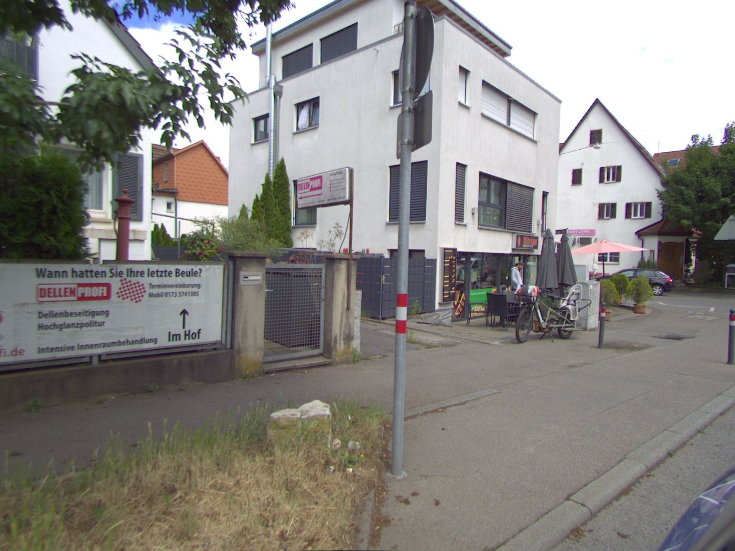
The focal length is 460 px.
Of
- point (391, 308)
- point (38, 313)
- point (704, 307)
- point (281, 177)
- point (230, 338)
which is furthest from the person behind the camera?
point (704, 307)

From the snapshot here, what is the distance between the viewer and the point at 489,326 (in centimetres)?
1217

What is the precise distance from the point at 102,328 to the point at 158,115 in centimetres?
325

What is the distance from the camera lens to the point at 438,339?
29.8ft

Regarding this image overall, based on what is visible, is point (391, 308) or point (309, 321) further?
point (391, 308)

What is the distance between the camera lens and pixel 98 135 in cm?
175

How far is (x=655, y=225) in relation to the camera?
101 feet

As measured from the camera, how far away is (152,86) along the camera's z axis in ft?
5.53

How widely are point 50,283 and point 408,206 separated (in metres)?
10.4

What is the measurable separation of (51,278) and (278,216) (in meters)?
11.8

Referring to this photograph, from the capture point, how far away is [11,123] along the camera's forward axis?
165 centimetres

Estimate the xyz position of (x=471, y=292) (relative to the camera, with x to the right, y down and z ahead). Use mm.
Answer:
(3284, 527, 14700)

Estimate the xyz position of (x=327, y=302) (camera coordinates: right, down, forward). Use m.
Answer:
(-0.59, 0.38, 6.55)

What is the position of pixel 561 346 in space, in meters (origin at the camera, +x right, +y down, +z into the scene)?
(3.65, 1.29, 8.81)

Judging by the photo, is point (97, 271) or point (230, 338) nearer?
point (97, 271)

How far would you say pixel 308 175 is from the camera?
7296 millimetres

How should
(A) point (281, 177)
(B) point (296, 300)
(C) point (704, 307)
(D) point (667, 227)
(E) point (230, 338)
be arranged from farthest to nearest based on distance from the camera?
(D) point (667, 227), (C) point (704, 307), (A) point (281, 177), (B) point (296, 300), (E) point (230, 338)

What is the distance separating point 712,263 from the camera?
29.6 meters

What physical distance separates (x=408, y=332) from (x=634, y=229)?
95.9ft

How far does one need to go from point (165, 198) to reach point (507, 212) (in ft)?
70.6

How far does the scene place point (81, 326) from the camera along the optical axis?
14.6 feet

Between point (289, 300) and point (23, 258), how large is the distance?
3.62 m

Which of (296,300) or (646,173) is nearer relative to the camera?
(296,300)
